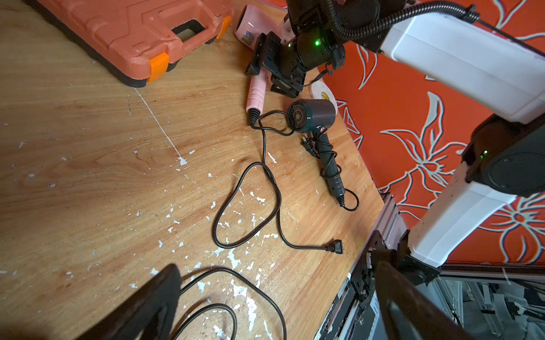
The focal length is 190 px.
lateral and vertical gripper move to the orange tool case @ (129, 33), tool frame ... 190 millimetres to the left and 119 millimetres up
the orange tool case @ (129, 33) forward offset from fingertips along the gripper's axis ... 231 millimetres
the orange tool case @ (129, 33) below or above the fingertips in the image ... above
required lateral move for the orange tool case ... left
